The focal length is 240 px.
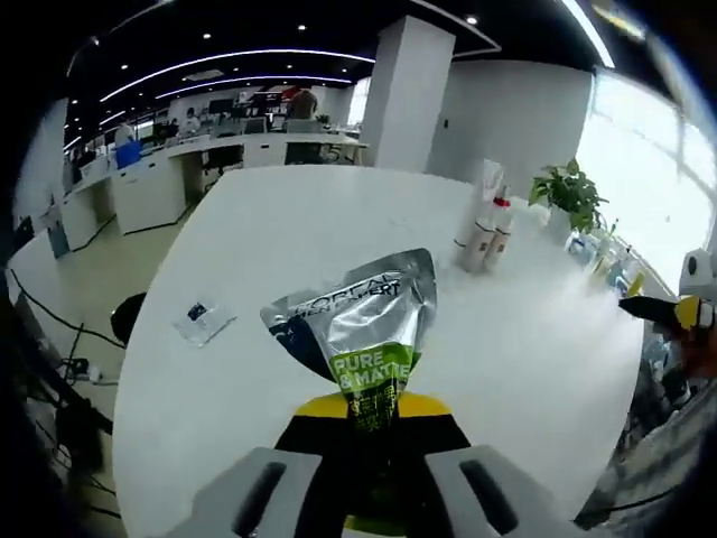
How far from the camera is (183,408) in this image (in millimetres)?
139

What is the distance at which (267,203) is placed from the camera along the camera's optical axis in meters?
0.490

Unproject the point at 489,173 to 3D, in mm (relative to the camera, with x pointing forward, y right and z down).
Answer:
(311, 190, -175)

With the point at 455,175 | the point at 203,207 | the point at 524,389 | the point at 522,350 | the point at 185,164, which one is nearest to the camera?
the point at 524,389

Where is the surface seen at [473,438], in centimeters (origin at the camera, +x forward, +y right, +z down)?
(16.8, 9.6, 14.2)

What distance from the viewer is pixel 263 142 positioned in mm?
1679

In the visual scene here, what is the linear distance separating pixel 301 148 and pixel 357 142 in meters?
0.904

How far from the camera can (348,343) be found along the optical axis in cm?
9.6

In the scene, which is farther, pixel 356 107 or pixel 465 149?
pixel 356 107

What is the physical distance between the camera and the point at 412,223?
512 millimetres

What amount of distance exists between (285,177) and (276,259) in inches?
19.07

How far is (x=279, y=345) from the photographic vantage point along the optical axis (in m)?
0.221

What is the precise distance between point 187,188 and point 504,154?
369.5 centimetres

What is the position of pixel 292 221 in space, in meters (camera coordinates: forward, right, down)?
(0.434, -0.148, -0.121)

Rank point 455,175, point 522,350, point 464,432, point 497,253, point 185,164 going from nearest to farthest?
point 464,432 → point 522,350 → point 497,253 → point 185,164 → point 455,175

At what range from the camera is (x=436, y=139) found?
10.091ft

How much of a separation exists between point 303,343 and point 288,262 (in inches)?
10.00

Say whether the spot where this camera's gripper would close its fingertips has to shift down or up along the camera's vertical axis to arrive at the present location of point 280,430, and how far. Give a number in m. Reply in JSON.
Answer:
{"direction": "down", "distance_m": 0.068}

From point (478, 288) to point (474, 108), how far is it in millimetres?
3337

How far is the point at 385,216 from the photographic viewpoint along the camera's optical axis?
519 millimetres

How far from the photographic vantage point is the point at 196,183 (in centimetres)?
209.7

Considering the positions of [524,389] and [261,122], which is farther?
[261,122]

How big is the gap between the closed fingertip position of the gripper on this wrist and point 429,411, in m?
0.048

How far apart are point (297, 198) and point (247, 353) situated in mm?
431

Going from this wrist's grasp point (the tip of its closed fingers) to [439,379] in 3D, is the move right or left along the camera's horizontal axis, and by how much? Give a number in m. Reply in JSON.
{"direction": "right", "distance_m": 0.074}

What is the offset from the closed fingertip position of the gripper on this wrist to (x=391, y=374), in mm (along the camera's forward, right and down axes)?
(-31, 12, -12)
